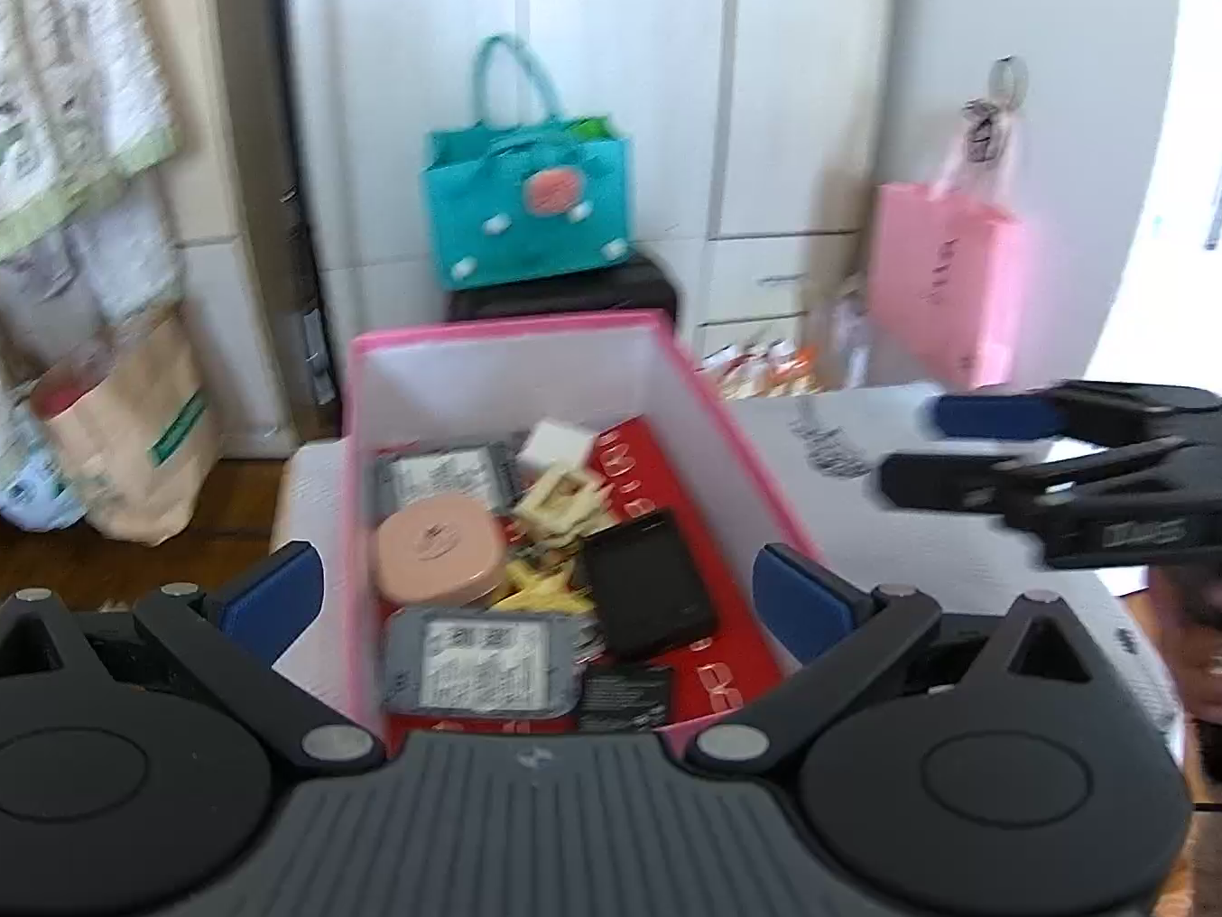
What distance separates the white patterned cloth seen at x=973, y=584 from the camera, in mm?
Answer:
I'd estimate 388 mm.
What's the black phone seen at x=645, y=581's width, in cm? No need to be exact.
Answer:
Around 6 cm across.
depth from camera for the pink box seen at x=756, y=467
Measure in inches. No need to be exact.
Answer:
Around 13 in.
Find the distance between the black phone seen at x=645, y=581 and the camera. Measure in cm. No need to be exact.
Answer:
37 cm or so.
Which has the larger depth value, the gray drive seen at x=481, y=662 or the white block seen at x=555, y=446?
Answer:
The white block, it's more distant.
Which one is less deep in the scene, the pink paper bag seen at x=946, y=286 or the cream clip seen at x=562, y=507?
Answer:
the cream clip
